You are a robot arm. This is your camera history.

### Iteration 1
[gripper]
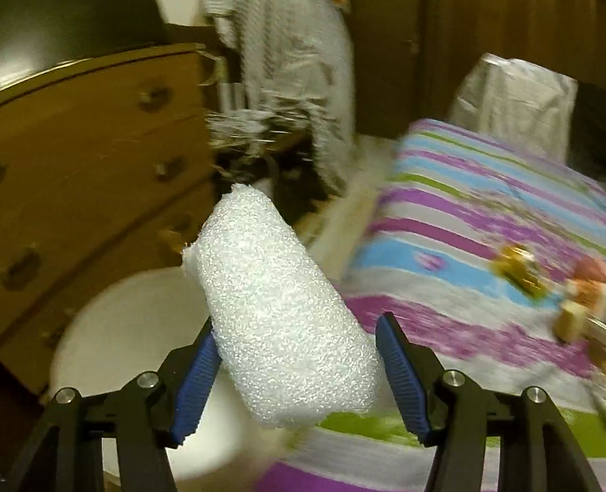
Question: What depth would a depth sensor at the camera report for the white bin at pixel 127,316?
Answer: The depth is 12.6 inches.


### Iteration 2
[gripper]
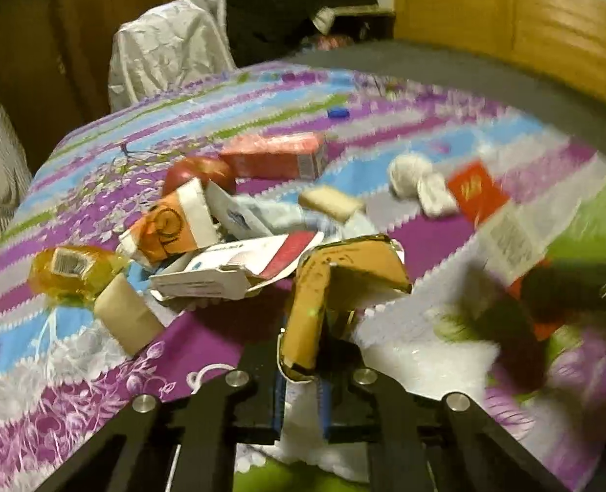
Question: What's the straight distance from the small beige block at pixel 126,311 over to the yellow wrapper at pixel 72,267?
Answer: Approximately 4.3 inches.

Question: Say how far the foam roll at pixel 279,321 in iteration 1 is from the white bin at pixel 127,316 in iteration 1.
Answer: 12.3 inches

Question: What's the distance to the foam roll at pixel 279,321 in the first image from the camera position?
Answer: Roughly 3.9 inches.

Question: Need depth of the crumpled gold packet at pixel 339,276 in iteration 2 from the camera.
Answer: Close to 3.3 inches.

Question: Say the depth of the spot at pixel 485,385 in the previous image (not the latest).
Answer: Maybe 9.0 inches.

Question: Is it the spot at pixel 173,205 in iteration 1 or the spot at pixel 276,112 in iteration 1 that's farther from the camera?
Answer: The spot at pixel 276,112 in iteration 1 is the more distant one.

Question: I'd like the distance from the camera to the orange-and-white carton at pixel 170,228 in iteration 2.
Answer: About 8.7 inches.

